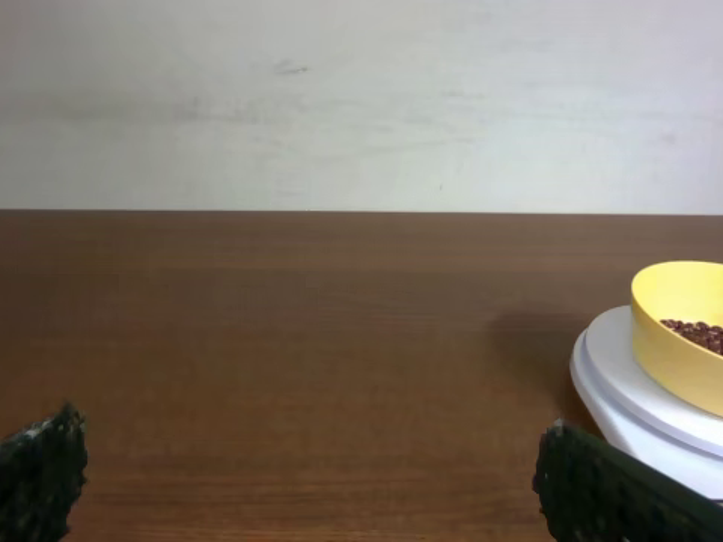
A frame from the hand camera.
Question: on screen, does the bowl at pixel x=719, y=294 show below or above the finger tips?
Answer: above

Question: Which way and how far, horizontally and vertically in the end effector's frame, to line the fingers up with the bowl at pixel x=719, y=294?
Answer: 27.5 centimetres right, 8.8 centimetres down

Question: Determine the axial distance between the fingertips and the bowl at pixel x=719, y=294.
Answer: 22.2 centimetres

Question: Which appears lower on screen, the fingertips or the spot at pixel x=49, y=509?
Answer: the spot at pixel x=49, y=509

